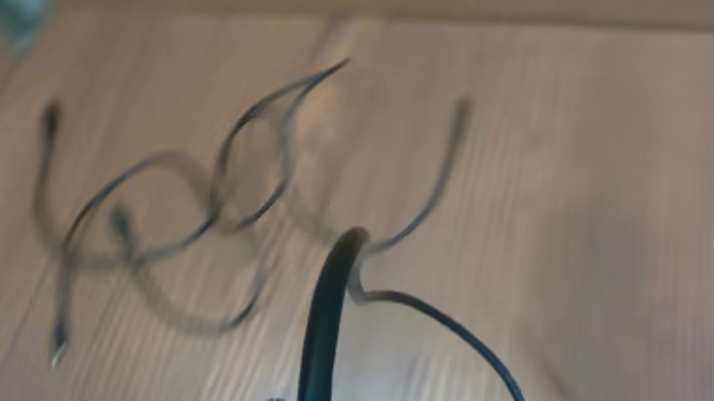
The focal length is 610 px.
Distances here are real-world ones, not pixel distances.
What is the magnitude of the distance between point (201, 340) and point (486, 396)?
23.7cm

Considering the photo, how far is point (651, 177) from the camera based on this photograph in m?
0.481

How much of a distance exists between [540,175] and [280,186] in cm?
22.6

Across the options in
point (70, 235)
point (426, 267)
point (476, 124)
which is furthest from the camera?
point (70, 235)

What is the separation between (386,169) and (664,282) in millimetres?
231

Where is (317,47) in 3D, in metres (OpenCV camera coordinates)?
(-0.041, -0.153, 0.614)

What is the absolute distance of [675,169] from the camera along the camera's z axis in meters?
0.480

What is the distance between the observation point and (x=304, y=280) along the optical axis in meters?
0.512

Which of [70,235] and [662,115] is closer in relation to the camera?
[662,115]

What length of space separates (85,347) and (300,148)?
0.266 m

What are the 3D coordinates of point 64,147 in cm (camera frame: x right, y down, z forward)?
(-31.6, -5.8, 64.0)

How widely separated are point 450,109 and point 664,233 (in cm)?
19.9

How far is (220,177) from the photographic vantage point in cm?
57.6

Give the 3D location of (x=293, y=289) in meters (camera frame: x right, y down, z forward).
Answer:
(-0.055, 0.075, 0.510)

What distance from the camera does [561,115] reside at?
52.1 centimetres

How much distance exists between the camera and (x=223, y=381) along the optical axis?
1.609 ft

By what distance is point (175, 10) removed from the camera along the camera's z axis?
0.686 metres

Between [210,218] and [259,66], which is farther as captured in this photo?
[259,66]

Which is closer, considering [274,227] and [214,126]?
[274,227]

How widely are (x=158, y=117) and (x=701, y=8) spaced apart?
0.504 meters

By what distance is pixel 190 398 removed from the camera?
0.490 meters

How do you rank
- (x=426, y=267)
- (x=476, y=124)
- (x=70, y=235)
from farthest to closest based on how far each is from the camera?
(x=70, y=235)
(x=476, y=124)
(x=426, y=267)

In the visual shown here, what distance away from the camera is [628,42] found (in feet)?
1.756
